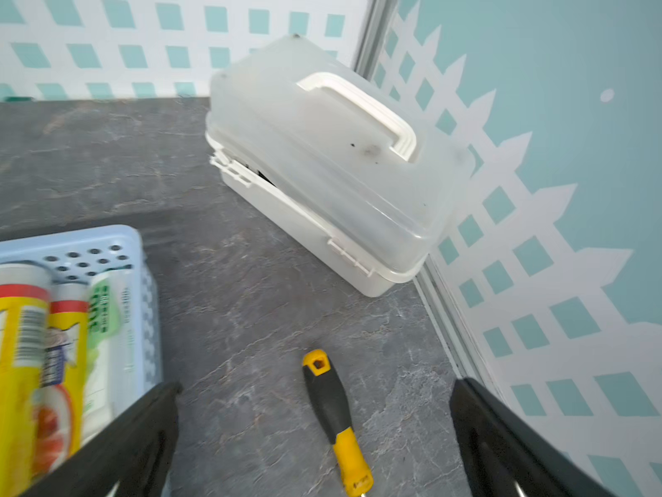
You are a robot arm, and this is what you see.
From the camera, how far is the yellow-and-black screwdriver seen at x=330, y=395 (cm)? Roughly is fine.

25 cm

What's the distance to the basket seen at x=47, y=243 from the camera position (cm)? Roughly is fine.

22 cm

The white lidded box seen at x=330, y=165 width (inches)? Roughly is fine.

10 in

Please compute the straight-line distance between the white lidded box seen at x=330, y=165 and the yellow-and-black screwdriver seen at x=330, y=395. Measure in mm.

188 mm

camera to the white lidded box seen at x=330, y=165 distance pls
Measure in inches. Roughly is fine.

10 in

